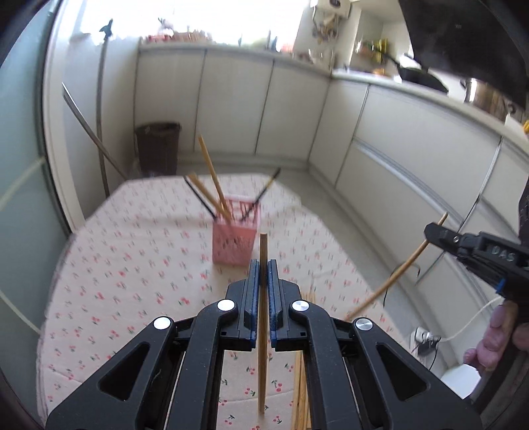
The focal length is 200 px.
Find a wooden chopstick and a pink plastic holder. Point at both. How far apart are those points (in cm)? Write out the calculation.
Wooden chopstick: pixel (214, 178), depth ≈ 33.7 cm
Pink plastic holder: pixel (234, 239), depth ≈ 32.3 cm
Gap in the image plane ≈ 10.8 cm
Depth gap = 33.7 − 32.3 = 1.4 cm
Distance = √(gap in the image plane² + depth gap²) = √(10.8² + 1.4²) = 10.9 cm
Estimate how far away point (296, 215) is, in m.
0.54
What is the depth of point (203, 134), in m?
1.15
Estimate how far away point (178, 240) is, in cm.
38.2
